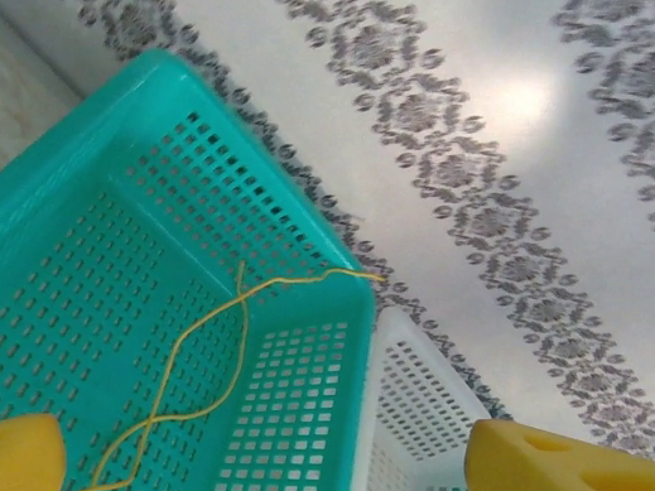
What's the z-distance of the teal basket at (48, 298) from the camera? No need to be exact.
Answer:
It's about 314 mm away.
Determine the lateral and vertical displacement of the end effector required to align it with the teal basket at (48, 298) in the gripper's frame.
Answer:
It's 137 mm left and 87 mm down in the gripper's frame.
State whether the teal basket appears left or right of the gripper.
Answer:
Left, as far as I can tell.
